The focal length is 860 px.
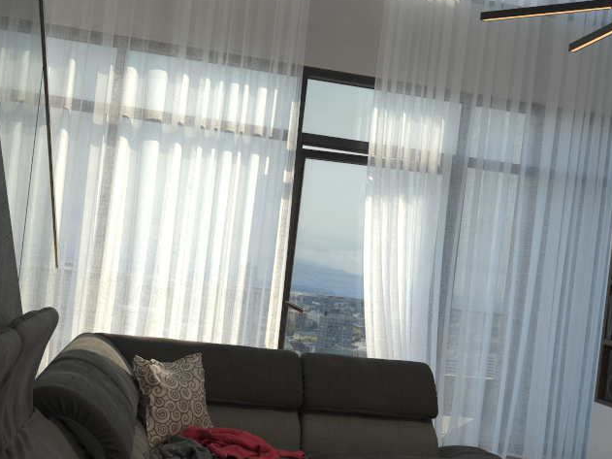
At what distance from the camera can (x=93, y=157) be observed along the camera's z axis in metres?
5.33

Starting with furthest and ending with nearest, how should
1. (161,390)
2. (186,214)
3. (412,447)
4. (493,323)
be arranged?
1. (493,323)
2. (186,214)
3. (412,447)
4. (161,390)

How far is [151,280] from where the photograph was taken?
5394 millimetres

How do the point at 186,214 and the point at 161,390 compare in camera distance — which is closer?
the point at 161,390

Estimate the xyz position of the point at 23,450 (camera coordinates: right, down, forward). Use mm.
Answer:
(-629, 494, 1925)

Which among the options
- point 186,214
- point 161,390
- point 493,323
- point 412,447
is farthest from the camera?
point 493,323

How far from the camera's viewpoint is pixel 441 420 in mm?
5640

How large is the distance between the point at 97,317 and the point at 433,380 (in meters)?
2.31

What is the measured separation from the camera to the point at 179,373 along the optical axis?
3.64m

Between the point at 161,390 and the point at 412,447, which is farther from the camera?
the point at 412,447

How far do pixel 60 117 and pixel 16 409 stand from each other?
11.9 ft

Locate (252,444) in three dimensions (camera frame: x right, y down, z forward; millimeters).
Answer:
(-208, 841, 3334)

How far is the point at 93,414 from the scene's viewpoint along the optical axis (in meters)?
2.38

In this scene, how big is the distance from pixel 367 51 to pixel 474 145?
0.96 meters

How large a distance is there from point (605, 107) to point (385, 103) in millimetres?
1599

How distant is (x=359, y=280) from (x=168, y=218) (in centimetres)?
141

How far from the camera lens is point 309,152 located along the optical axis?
19.7 feet

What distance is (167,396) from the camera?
138 inches

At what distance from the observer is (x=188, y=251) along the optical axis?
5546 mm

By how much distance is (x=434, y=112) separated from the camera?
5.72m

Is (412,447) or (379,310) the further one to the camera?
(379,310)

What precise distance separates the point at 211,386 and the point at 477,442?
262 cm

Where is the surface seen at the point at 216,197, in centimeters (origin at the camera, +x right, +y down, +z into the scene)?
(-57, -20, 557)
